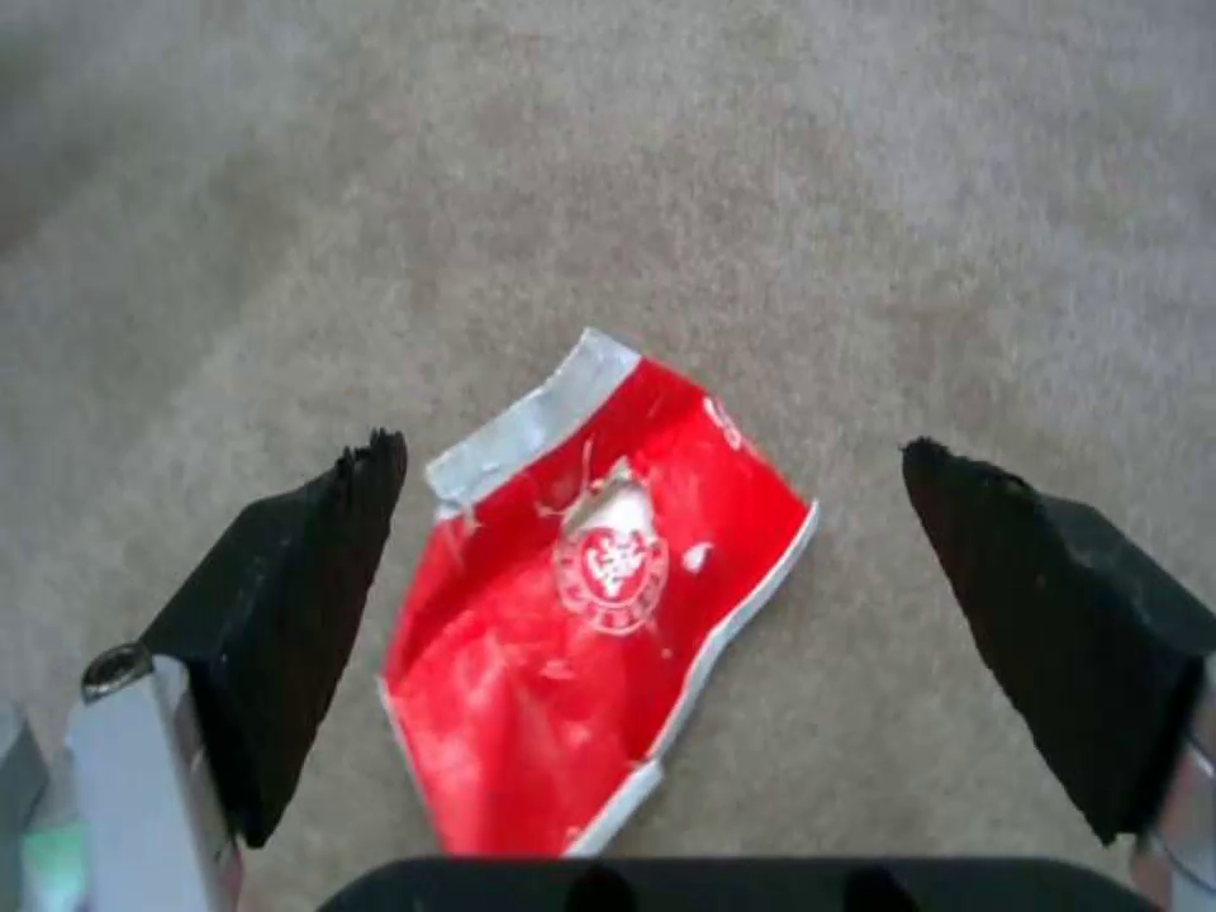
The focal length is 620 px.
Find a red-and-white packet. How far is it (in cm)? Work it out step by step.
Location: (614, 533)
Opposite edges: (434, 531), (696, 695)
Size in pixels = √((696 - 434)² + (695 - 531)²) = 309 px
True size ≈ 9.7 cm
Distance = focal length × true size / size in pixels = 620 × 9.7 / 309 = 19.5 cm
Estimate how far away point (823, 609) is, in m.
0.239
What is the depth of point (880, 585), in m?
0.243
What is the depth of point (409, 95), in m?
0.409
